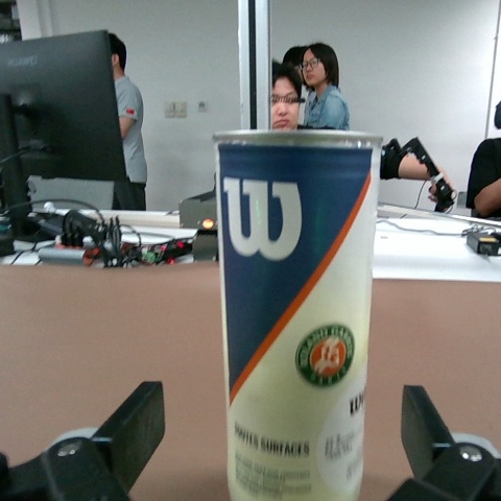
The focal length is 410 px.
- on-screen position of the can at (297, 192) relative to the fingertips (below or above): above
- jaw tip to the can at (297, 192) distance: 8.7 cm
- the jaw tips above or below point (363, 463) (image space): above
